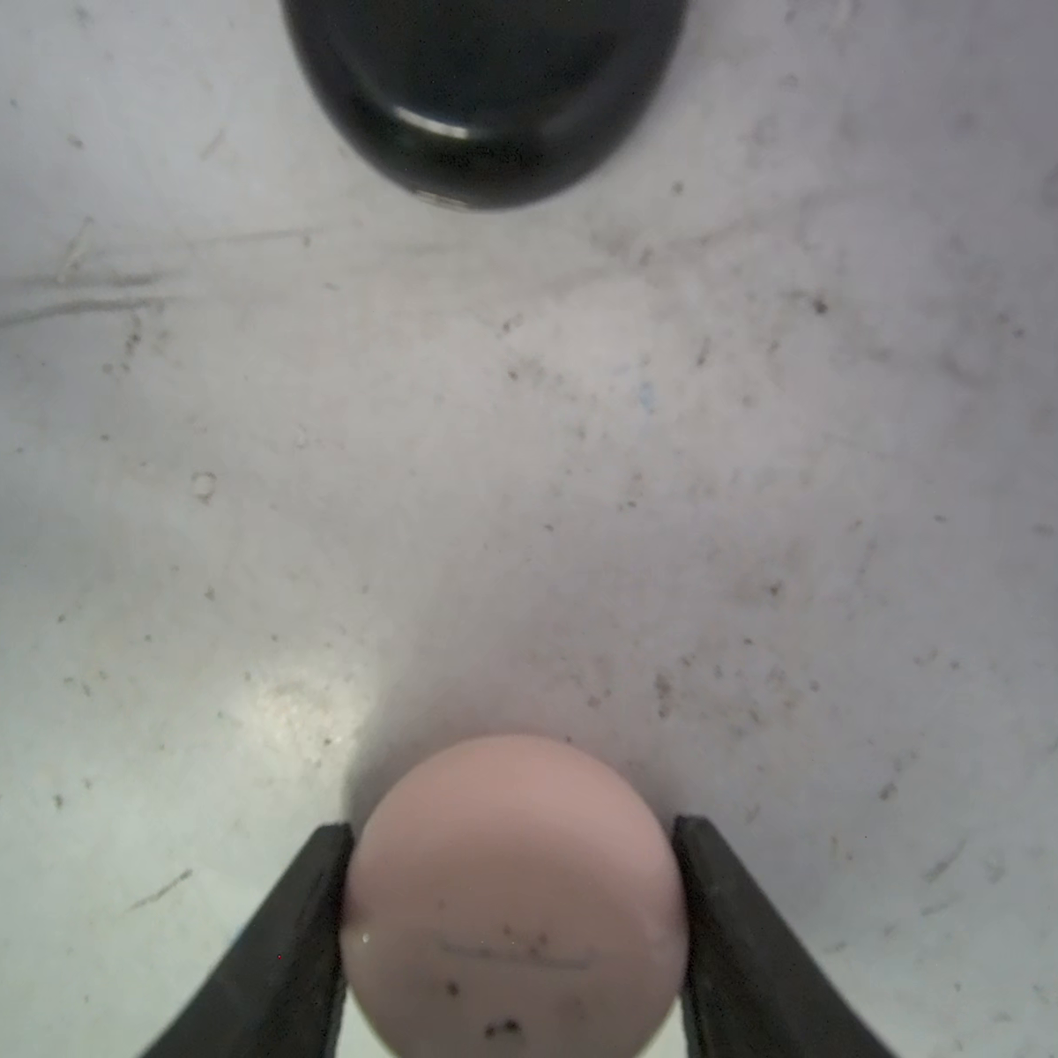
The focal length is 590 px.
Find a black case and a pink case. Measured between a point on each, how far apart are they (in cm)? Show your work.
Black case: pixel (481, 100), depth ≈ 6.7 cm
Pink case: pixel (510, 914), depth ≈ 7.5 cm
Difference across the image ≈ 9.0 cm
Depth difference = 7.5 - 6.7 = 0.8 cm
Total distance = sqrt(difference across the image^2 + depth difference^2) = sqrt(9.0^2 + 0.8^2) = 9.0 cm
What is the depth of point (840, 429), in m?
0.089
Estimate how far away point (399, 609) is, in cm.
9.5
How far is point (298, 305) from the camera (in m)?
0.089
